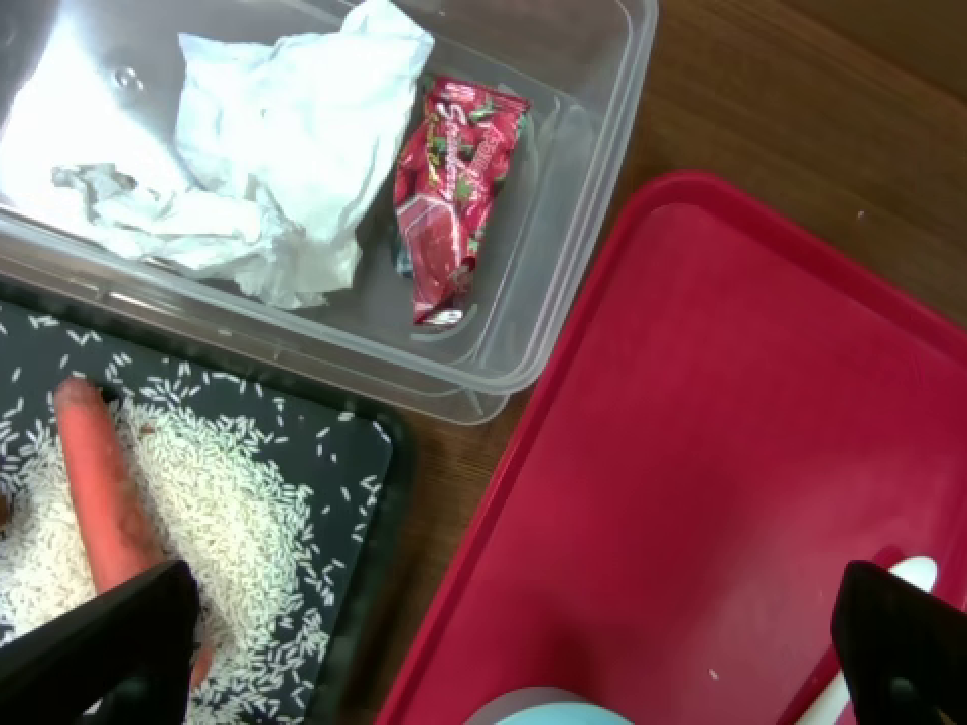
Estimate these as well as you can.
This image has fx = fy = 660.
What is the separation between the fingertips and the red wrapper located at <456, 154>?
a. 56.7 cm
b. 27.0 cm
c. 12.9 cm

b.

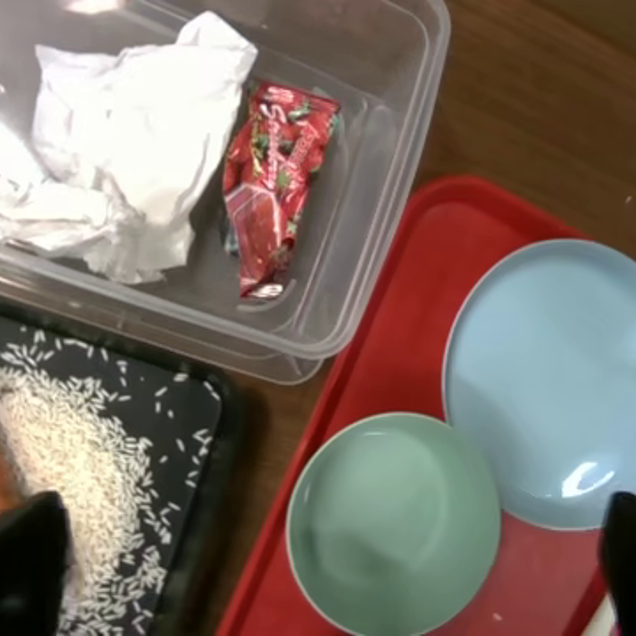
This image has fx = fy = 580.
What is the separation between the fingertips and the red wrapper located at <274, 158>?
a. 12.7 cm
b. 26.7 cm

b.

